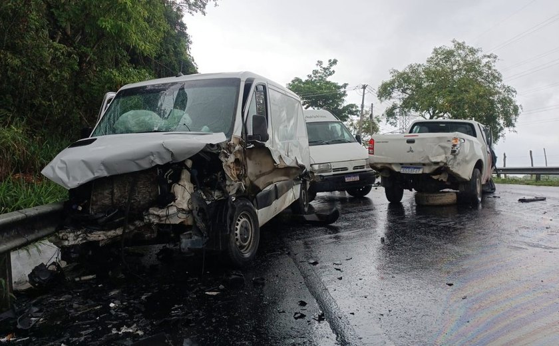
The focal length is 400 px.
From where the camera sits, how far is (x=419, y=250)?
5090 mm

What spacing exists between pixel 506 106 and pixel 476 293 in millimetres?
34671

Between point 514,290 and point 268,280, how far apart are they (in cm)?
224

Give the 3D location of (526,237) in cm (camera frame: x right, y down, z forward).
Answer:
(345, 90, 563)

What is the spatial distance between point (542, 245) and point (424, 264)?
1.84 meters

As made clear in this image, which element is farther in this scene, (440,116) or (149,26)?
(440,116)

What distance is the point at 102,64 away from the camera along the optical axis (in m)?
8.83

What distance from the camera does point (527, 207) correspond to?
28.0 feet

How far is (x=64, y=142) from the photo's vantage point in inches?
304

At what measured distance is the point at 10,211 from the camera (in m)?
4.61

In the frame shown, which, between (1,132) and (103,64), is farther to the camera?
(103,64)

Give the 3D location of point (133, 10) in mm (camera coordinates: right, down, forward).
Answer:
(-2589, -2872, 7145)

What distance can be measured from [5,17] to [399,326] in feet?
23.2

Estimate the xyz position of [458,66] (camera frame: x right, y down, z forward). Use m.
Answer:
(15.47, -9.22, 34.78)

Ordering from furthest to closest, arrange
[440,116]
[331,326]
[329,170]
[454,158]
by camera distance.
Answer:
1. [440,116]
2. [329,170]
3. [454,158]
4. [331,326]

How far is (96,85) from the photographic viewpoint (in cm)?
841

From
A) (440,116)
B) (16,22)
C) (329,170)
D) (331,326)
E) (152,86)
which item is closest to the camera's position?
(331,326)

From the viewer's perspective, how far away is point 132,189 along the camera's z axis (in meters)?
3.78

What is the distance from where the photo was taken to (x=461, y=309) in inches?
126

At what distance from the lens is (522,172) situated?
20.4 meters

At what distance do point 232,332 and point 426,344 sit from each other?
4.33 ft

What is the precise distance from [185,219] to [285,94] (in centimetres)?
358

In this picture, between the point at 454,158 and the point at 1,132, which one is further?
the point at 454,158
